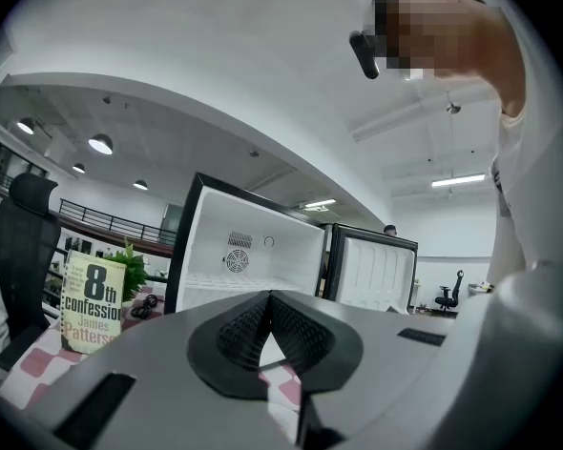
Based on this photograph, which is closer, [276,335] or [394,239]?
[276,335]

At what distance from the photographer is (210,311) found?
7.2 cm

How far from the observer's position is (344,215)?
195.69 inches

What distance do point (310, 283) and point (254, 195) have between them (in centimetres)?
32.2

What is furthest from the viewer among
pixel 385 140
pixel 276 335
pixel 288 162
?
pixel 385 140

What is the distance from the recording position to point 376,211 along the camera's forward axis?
3.096 m

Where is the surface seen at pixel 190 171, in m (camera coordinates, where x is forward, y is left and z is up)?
(3.383, 2.492, 1.490)

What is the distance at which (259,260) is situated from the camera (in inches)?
21.43

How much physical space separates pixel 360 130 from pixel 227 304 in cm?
329.6

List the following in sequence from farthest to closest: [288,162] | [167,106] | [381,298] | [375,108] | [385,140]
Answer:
1. [385,140]
2. [375,108]
3. [288,162]
4. [167,106]
5. [381,298]

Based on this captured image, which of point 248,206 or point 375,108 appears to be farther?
point 375,108

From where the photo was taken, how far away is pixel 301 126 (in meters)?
1.618

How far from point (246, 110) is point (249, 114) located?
0.060 m

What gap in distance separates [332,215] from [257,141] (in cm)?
434.0

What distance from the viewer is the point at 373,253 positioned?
17.38 inches

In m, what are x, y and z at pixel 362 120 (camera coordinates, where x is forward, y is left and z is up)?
(2.180, -1.546, 1.940)

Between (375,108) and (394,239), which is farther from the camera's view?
(375,108)

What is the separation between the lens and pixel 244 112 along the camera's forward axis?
1.128m

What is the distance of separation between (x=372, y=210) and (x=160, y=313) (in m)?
3.605

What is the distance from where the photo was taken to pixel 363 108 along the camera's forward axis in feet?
6.347

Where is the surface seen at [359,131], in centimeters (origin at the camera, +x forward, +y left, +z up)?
(233.7, -153.4, 180.3)

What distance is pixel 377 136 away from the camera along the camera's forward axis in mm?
2330

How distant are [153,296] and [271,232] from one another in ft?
2.093
